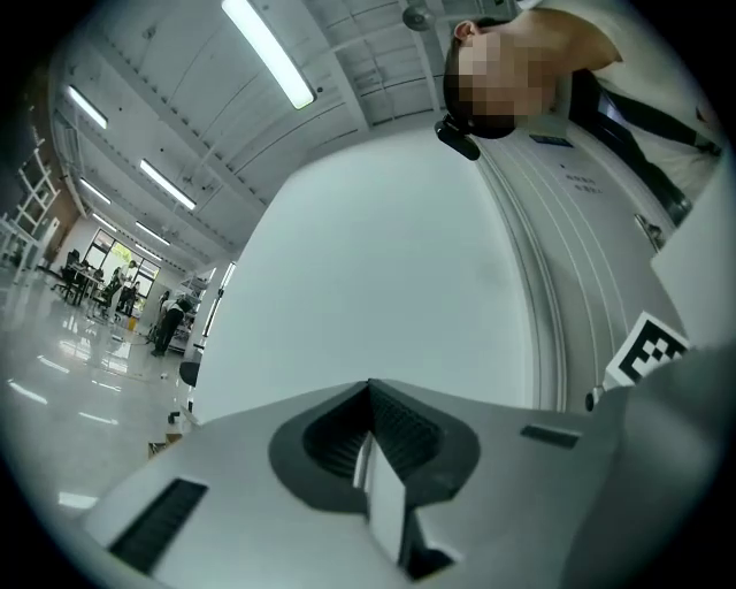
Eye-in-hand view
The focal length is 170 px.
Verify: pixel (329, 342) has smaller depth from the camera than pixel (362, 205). yes
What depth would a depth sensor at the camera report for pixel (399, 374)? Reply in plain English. About 39.2 centimeters from the camera.
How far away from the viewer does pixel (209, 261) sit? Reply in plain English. Roughly 415.2 centimeters from the viewpoint.
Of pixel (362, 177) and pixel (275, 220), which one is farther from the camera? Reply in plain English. Pixel (275, 220) is more distant.
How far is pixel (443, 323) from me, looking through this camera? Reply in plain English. Roughly 40.5 centimeters.
